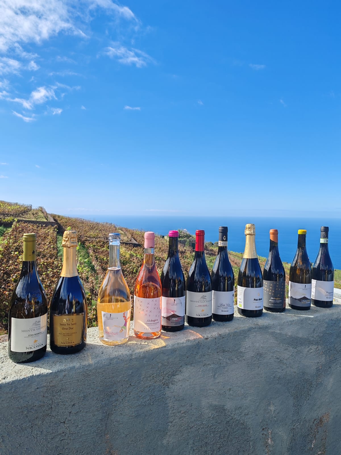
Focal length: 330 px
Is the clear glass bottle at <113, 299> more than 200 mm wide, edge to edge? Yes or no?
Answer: no
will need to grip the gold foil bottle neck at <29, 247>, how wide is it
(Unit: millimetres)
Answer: 30 mm or so.
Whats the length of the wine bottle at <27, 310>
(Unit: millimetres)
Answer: It's about 311 mm long.
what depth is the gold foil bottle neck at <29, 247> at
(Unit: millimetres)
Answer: The gold foil bottle neck at <29, 247> sits about 805 mm away.
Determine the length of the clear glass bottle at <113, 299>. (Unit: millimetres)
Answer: I'd guess 303 mm.
